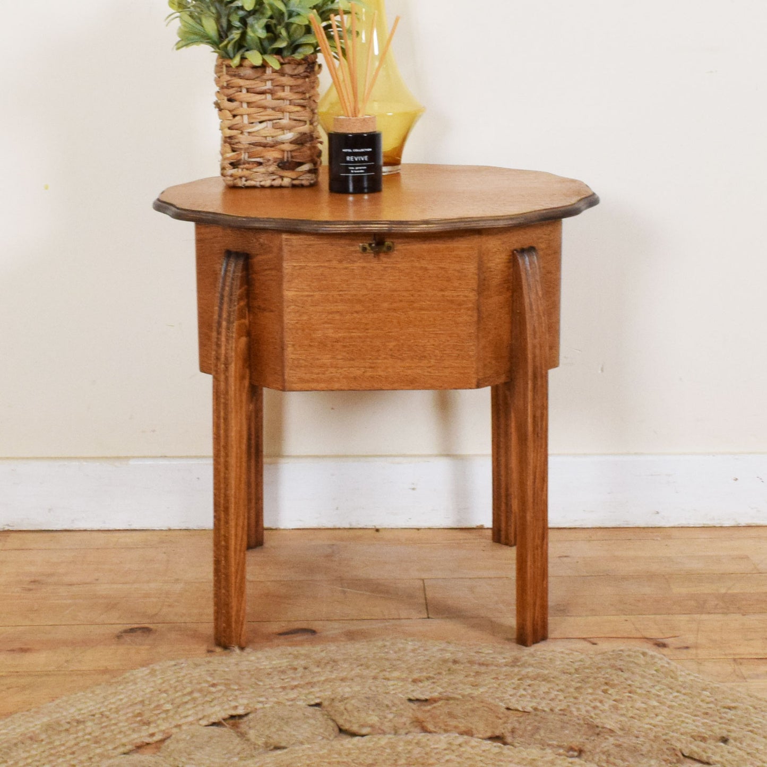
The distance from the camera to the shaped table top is 1.6 m.
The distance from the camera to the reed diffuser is 1.7 m.
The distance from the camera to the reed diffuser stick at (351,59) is 1.7 m.
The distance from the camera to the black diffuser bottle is 1.7 m.
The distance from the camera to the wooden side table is 1.6 m.
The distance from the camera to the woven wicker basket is 1.8 m.
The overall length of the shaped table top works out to 0.5 m.
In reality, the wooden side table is 0.5 m wide.
